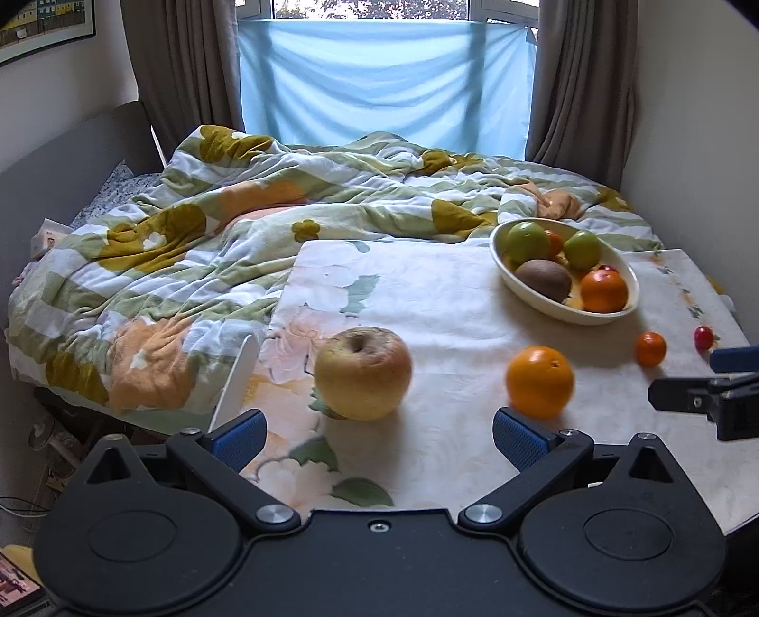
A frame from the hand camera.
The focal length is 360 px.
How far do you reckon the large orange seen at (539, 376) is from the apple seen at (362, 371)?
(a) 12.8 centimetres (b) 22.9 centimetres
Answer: a
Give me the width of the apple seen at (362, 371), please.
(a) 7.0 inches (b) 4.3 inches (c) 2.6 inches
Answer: c
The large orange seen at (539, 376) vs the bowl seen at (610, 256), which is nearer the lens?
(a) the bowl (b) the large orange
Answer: b
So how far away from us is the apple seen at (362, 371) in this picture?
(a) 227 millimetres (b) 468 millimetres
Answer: a
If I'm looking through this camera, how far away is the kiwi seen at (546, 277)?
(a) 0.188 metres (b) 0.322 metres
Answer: b
